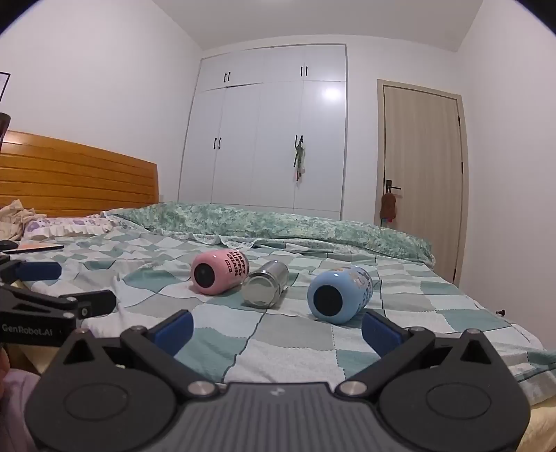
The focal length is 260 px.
### Is a blue cup visible? (Y/N)
Y

### Find a steel cup. Give the pixel, then the depth in meters.
(266, 289), 0.4m

### Locate the pink cup and estimate the distance from the camera (meters).
(219, 273), 0.5m

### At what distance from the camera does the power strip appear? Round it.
I can't see the power strip here.

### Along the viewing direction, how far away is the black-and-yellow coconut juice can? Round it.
I don't see a black-and-yellow coconut juice can.

